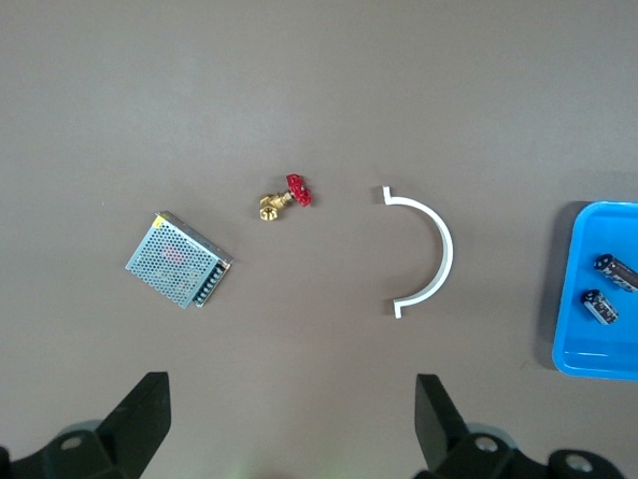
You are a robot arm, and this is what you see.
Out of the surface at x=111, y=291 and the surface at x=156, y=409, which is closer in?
The surface at x=156, y=409

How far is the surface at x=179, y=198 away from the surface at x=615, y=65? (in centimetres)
65.6 centimetres

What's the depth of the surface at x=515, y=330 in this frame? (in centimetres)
64.8 centimetres

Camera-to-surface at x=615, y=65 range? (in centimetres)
57.5 centimetres

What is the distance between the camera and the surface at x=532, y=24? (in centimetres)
57.2 centimetres

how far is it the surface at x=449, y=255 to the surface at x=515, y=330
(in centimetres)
17.2 centimetres

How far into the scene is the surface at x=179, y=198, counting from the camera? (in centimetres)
63.9 centimetres

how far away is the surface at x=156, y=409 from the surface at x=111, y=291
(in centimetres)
60.0 centimetres

